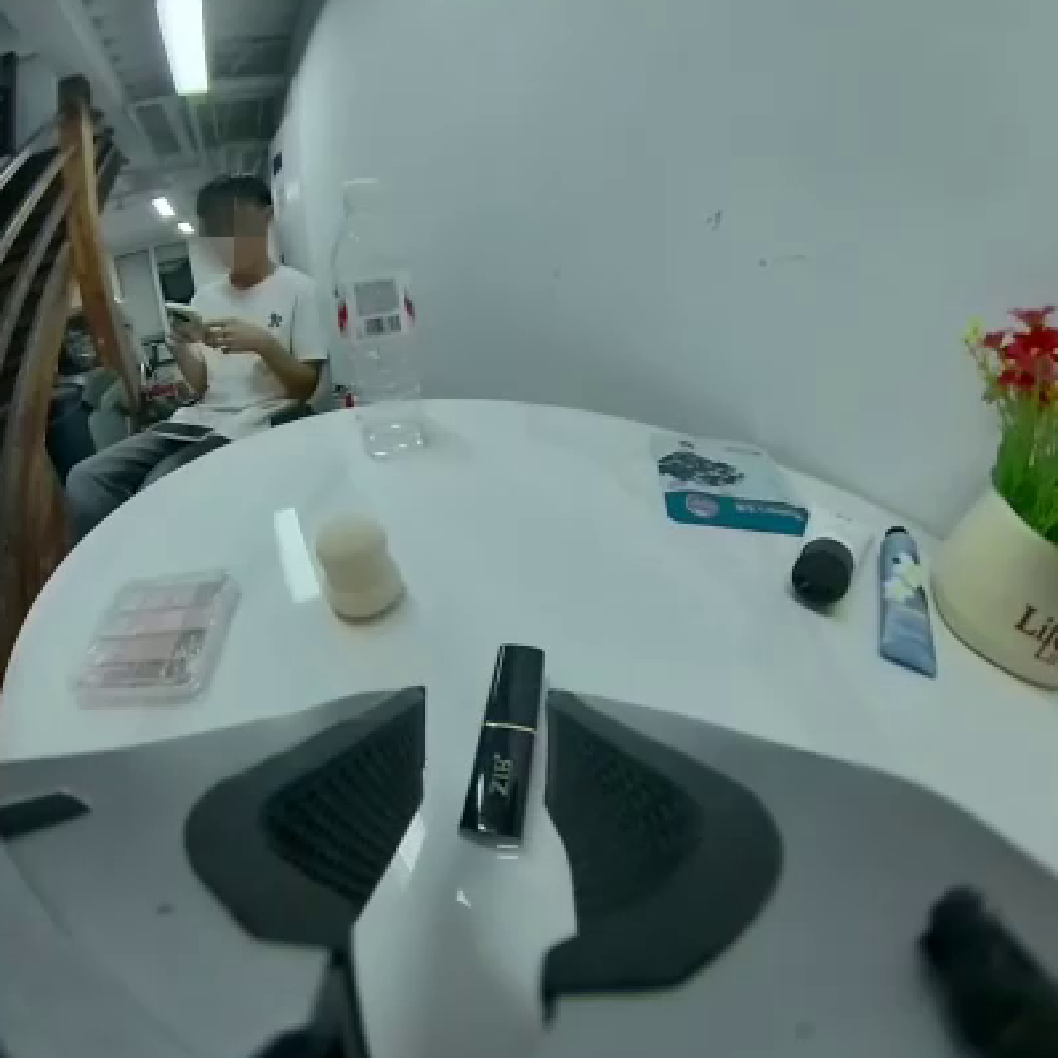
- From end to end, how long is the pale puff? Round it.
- 6 centimetres.
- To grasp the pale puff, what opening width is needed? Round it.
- 4 centimetres.
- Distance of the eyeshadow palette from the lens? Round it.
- 18 centimetres.
